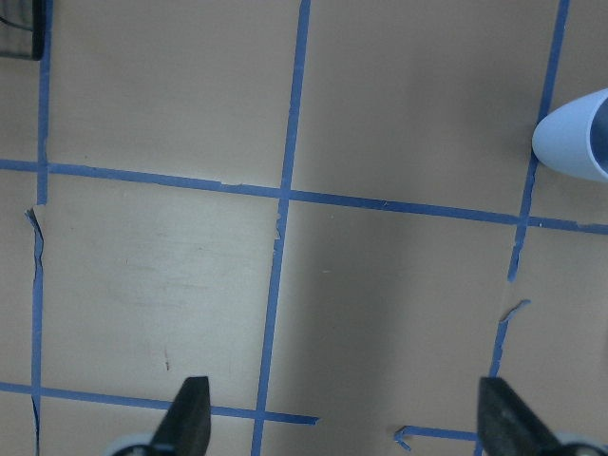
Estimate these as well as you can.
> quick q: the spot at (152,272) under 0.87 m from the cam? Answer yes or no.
yes
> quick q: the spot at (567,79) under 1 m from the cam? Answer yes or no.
yes
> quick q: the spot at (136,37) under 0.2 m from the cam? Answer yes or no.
no
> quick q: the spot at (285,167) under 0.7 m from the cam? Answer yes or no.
yes
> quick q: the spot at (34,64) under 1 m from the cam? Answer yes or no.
yes
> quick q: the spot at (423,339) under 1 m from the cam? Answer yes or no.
yes
